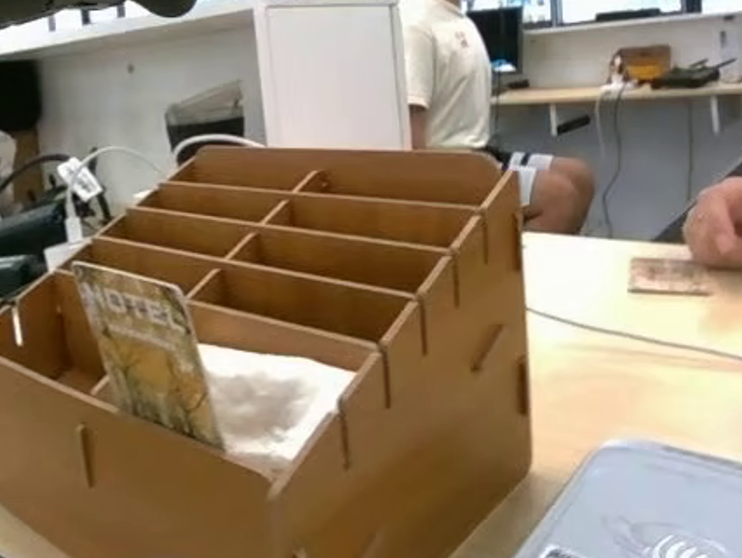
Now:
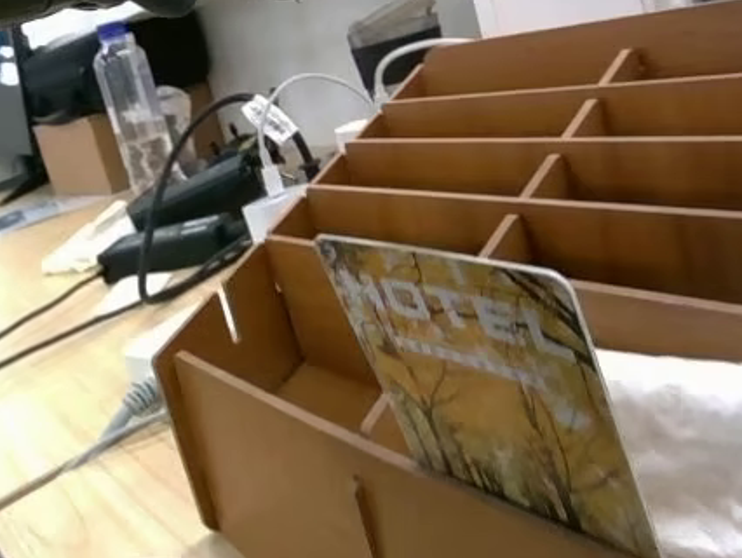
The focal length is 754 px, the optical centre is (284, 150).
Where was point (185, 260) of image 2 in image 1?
out of view
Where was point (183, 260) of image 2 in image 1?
out of view
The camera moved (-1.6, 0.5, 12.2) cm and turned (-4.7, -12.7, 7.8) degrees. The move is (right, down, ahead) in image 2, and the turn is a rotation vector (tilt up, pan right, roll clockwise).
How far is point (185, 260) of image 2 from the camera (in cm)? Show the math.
Match in image 1: out of view, so can't triangulate
Depth by eye ≈ 66.0 cm
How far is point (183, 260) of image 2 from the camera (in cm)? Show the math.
Match in image 1: out of view, so can't triangulate
Depth by eye ≈ 66.1 cm
